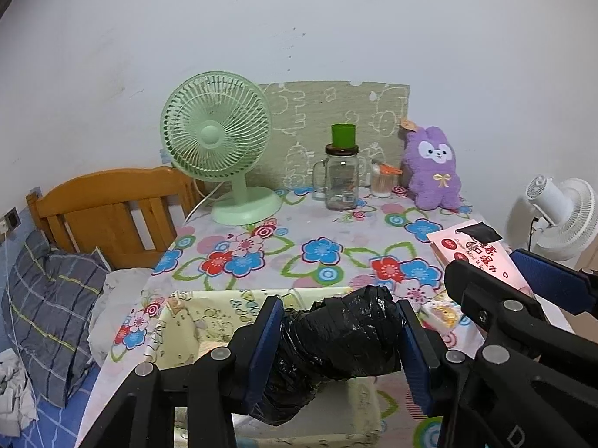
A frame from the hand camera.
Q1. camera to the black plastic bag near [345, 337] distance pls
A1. 9.6 cm.

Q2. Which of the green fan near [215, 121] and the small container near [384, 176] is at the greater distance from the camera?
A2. The small container.

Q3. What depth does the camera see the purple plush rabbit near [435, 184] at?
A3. 58.5 cm.

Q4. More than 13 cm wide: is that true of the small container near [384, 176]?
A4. No.

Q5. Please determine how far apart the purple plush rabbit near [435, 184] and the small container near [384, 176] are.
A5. 12.4 cm.

